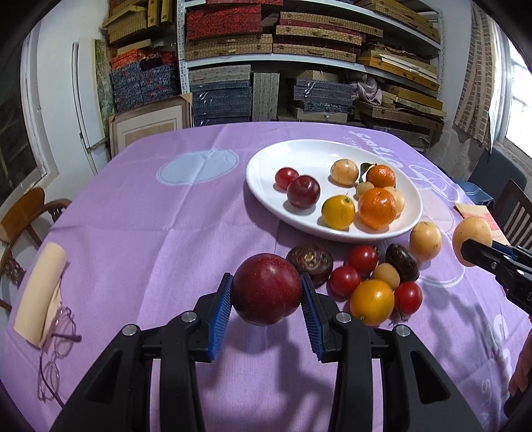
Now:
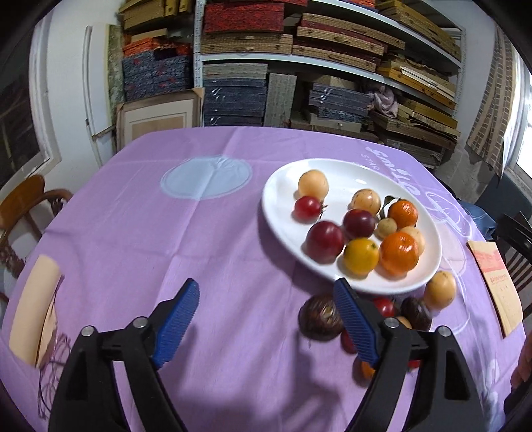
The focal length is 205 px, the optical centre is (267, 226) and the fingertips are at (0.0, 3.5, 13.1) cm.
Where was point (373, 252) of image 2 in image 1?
[347, 205]
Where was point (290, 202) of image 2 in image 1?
[272, 176]
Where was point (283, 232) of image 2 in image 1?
[266, 197]
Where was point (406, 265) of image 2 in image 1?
[384, 216]
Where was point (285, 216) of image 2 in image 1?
[268, 187]
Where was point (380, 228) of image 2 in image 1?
[358, 191]
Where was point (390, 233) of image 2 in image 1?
[367, 191]
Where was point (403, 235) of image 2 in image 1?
[378, 190]
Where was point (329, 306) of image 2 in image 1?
[309, 253]
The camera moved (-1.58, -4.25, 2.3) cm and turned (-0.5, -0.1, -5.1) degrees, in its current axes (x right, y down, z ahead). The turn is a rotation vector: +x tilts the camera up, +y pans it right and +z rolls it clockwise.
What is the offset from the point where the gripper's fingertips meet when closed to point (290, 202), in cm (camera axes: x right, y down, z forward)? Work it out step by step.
Same point in image 1: (272, 176)
Lens distortion: small
Without the rotation = (272, 176) rotated by (0.5, 0.1, 5.1) degrees = (277, 175)
Shift in y = 175 − 202 = -27 px
Pixels from centre = 175 − 226 = -51 px
Depth = (focal length × move down − pixels from centre × move ahead) / shift = (205 × (-4.25) − (-51) × 2.3) / (-27) = (-871.25 − (-117.3)) / (-27) = -753.95 / (-27) = 27.9 cm
Right of the camera = (x − centre x) × depth / focal length = (290 − 267) × 27.9 / 205 = 3.1 cm
Down from the camera = (y − centre y) × depth / focal length = (202 − 226) × 27.9 / 205 = -3.3 cm
From the fingertips = (right, down, depth) − fingertips = (3.1, -3.3, 27.9) − (0.0, 3.5, 13.1) = (3.1, -6.8, 14.8) cm
Between the fingers? no
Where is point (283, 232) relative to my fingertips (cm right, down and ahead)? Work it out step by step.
Same point in image 1: (266, 197)
Lens distortion: small
Without the rotation = (266, 197) rotated by (0.5, 0.1, 5.1) degrees = (269, 195)
Shift in y = 195 − 232 = -37 px
Pixels from centre = 195 − 226 = -31 px
Depth = (focal length × move down − pixels from centre × move ahead) / shift = (205 × (-4.25) − (-31) × 2.3) / (-37) = (-871.25 − (-71.3)) / (-37) = -799.95 / (-37) = 21.6 cm
Right of the camera = (x − centre x) × depth / focal length = (283 − 267) × 21.6 / 205 = 1.7 cm
Down from the camera = (y − centre y) × depth / focal length = (232 − 226) × 21.6 / 205 = 0.6 cm
From the fingertips = (right, down, depth) − fingertips = (1.7, 0.6, 21.6) − (0.0, 3.5, 13.1) = (1.7, -2.9, 8.5) cm
Between the fingers? no
